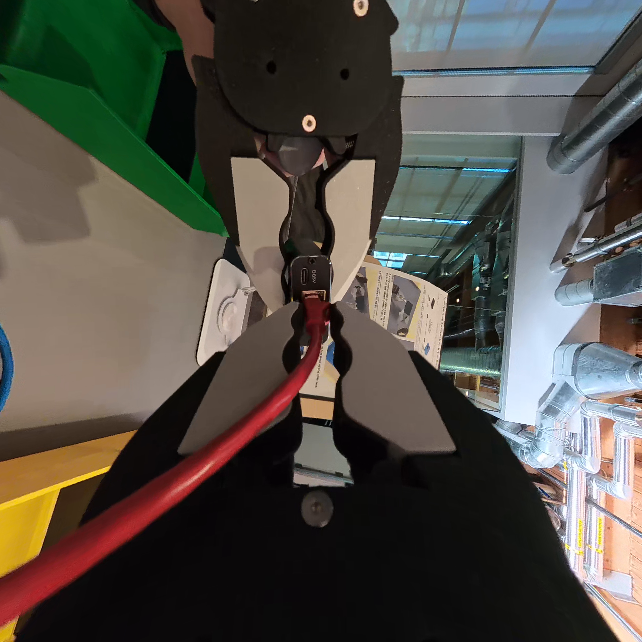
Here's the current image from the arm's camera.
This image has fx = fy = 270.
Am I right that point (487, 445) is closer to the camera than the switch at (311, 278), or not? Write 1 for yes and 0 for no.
1
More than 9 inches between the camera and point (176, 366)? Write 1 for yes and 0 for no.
1
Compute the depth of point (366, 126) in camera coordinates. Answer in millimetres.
122 millimetres.
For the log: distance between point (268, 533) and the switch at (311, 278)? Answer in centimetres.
11.2 centimetres.
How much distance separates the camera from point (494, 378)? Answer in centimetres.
379.2 centimetres.
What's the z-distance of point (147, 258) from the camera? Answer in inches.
15.1 inches.
